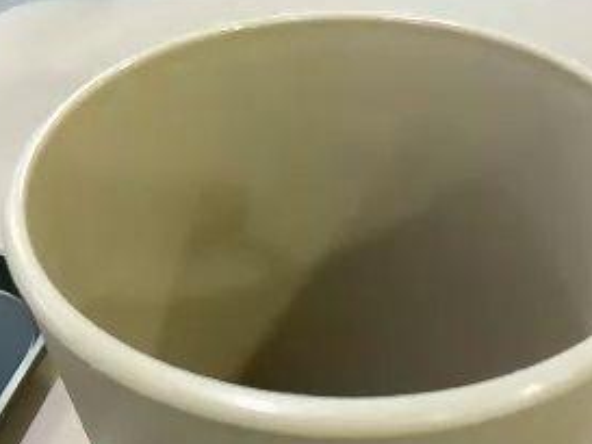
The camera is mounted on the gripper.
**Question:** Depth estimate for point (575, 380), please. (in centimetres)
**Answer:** 6

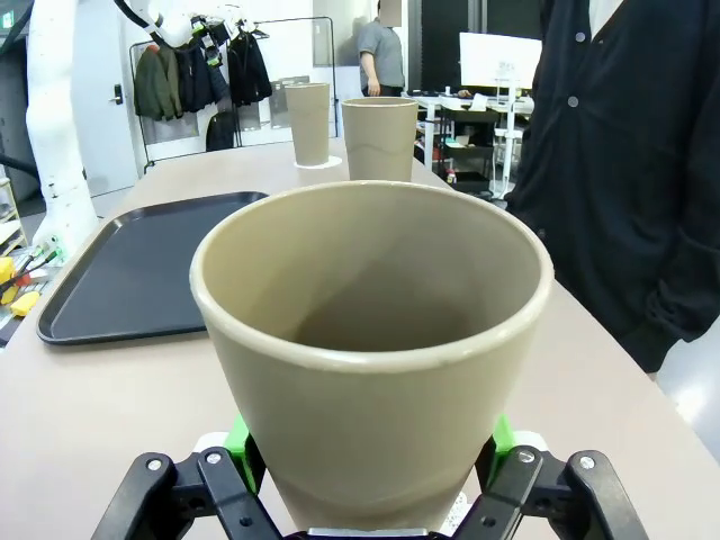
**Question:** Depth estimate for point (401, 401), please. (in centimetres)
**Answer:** 6

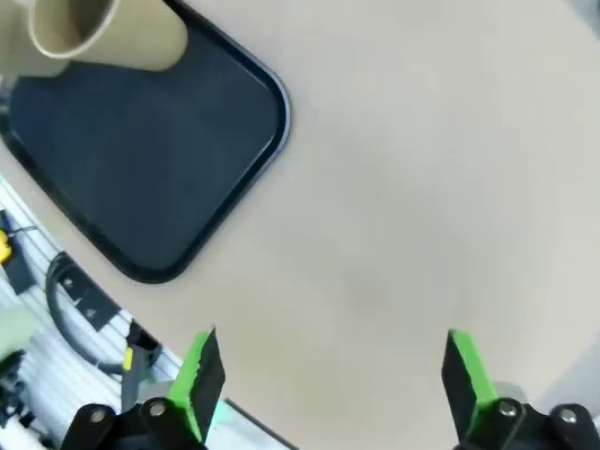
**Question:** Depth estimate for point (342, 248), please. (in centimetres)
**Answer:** 41

